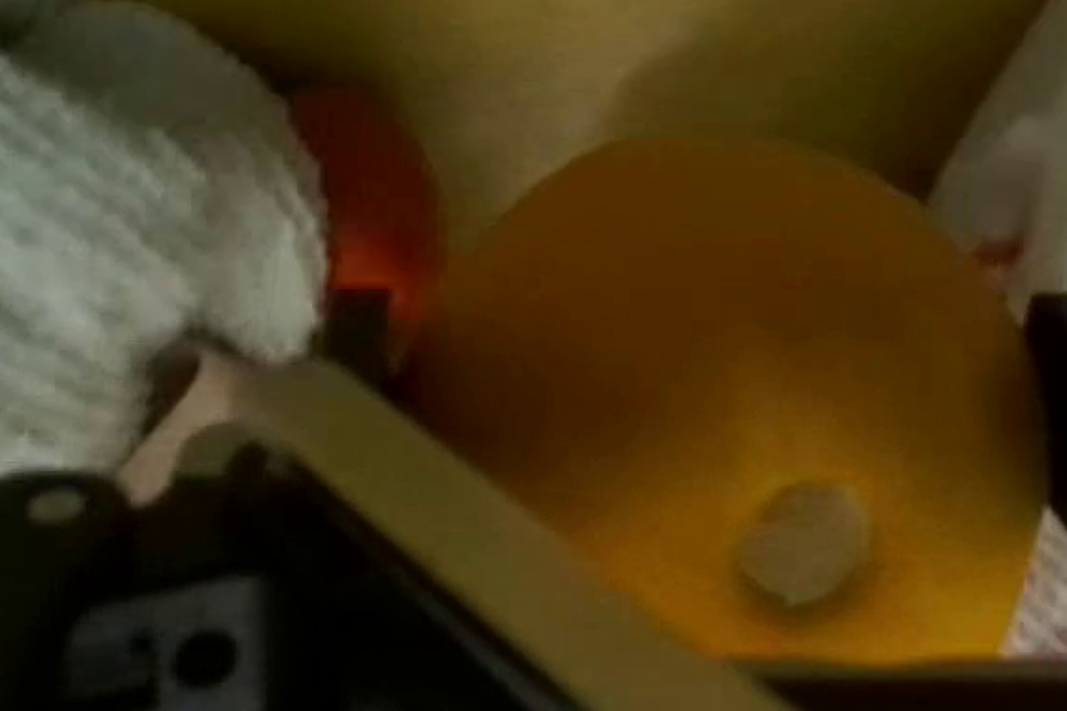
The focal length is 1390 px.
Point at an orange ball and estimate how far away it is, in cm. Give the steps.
Location: (714, 288)
Endpoints: (532, 190), (1013, 618)
Size in the image = √((1013 - 532)² + (618 - 190)²) = 644 px
Actual size ≈ 6.6 cm
Distance = focal length × actual size / size in the image = 1390 × 6.6 / 644 = 14.2 cm
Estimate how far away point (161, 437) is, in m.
0.229
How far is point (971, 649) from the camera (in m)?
0.138
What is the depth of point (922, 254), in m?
0.147
